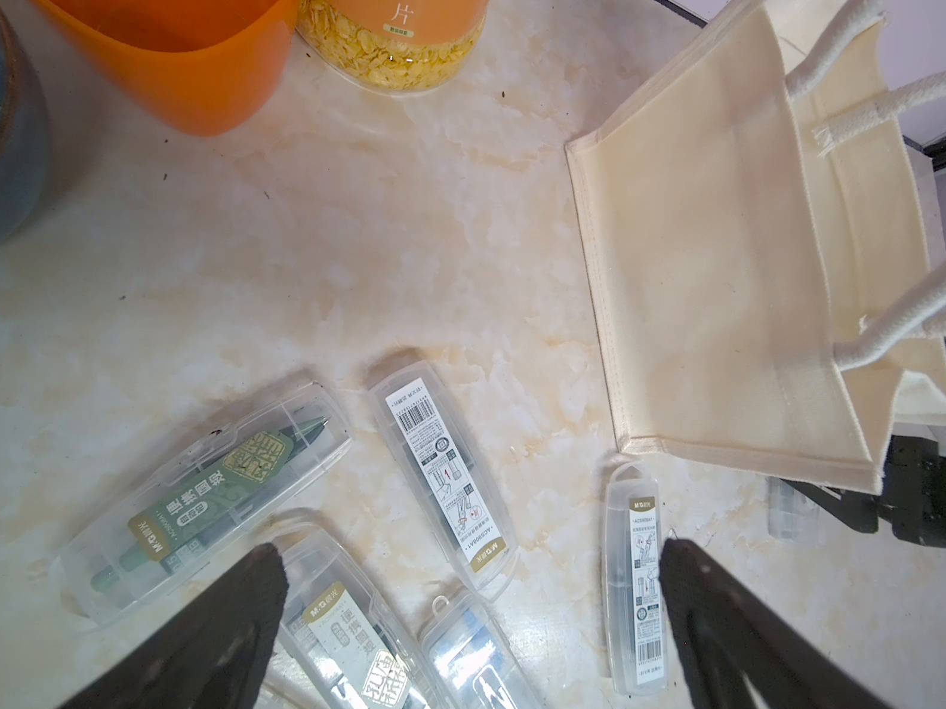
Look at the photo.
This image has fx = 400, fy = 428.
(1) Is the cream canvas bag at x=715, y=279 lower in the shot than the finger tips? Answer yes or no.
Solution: No.
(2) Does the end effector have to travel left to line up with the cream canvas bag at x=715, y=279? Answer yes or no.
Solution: no
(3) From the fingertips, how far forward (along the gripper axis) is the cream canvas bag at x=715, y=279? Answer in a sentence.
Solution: Along where the gripper points, the separation between its tips and the cream canvas bag at x=715, y=279 is 6.1 inches.
